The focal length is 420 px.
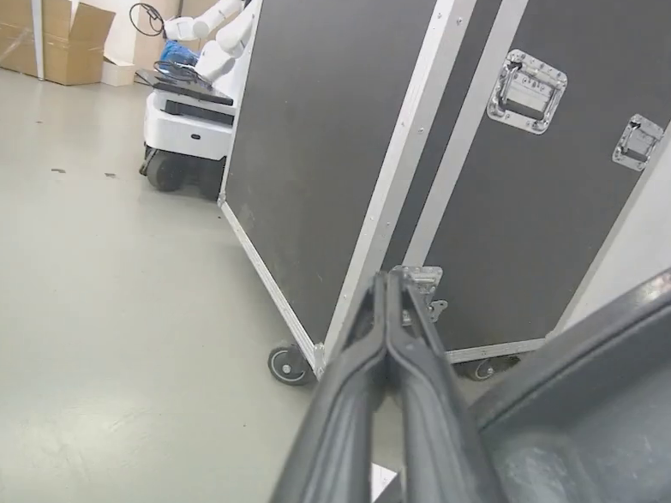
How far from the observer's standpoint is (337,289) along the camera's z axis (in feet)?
2.40

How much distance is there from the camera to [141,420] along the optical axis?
2.583 ft

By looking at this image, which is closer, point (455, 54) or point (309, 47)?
point (455, 54)

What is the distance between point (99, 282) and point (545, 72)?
3.618ft

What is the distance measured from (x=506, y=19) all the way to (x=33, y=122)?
2174 millimetres

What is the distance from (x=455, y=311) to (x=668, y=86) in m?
0.65

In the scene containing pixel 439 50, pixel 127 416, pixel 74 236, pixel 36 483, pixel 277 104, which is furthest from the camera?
pixel 74 236

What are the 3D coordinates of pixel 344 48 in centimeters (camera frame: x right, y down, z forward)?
(1.7, -35.3, 73.8)

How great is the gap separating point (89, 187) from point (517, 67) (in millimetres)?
1529

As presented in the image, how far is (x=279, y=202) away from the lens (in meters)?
0.95

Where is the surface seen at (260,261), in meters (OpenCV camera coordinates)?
(-0.175, 0.027, 1.037)

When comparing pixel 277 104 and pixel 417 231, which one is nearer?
pixel 417 231

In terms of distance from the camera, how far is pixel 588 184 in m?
0.82

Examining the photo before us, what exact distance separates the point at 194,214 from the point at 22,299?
0.74 meters

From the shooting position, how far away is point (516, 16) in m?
0.56

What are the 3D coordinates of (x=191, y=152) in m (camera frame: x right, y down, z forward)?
(-0.496, -0.341, 1.541)

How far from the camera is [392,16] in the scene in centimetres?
62.3

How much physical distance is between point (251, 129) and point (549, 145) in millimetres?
731

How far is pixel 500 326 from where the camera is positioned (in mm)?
927

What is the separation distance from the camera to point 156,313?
107.1 centimetres

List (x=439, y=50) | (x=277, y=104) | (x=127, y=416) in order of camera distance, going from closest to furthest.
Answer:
(x=439, y=50) < (x=127, y=416) < (x=277, y=104)

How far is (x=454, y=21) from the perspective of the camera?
533 mm

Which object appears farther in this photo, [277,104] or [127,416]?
[277,104]
